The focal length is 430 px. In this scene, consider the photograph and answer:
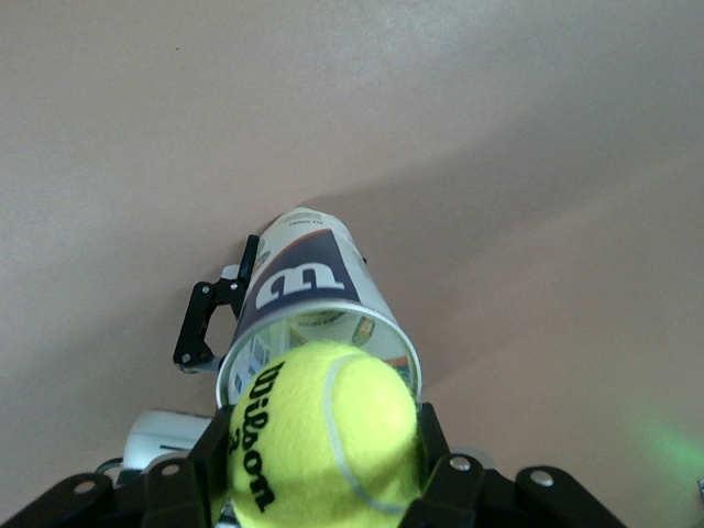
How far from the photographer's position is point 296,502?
0.11 m

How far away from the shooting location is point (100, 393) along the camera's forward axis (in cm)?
35.4

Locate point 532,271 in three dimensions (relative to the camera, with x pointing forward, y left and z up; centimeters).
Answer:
(39.6, -16.6, -0.5)

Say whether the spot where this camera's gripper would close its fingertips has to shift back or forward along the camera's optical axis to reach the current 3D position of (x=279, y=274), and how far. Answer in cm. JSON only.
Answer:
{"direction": "forward", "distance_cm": 3.3}

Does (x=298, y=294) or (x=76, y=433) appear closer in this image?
(x=298, y=294)

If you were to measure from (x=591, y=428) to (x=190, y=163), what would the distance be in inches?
19.03

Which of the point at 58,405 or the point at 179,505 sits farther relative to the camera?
the point at 58,405

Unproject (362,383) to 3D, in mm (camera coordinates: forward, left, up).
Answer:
(129, -2, -36)

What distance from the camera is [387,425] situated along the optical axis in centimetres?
12.3

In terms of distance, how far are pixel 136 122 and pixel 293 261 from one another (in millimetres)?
188

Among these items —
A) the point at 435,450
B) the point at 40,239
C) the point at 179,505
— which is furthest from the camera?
the point at 40,239

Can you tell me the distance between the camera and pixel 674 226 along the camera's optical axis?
0.41 metres

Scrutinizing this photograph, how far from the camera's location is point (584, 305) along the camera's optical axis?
1.369 ft

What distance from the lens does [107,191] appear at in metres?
0.31

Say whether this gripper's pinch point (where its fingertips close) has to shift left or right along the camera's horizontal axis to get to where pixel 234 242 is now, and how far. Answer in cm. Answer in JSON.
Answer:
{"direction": "left", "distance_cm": 8.5}

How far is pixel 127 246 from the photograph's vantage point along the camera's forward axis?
1.069 ft

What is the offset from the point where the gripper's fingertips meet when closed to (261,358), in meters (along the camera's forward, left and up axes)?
(0.005, 0.026, 0.023)

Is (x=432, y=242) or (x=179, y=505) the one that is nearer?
(x=179, y=505)

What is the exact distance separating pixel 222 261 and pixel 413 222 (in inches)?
6.31

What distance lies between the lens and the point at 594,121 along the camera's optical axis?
36.7cm

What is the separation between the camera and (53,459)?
1.189 feet

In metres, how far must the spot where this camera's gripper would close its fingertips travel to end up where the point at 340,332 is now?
0.03

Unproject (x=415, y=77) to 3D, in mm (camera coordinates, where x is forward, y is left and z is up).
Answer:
(330, -47, 147)

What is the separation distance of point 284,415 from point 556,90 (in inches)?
13.91

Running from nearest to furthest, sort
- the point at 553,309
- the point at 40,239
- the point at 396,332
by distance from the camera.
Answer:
1. the point at 396,332
2. the point at 40,239
3. the point at 553,309

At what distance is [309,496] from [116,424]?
0.33m

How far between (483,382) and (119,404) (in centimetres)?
33.4
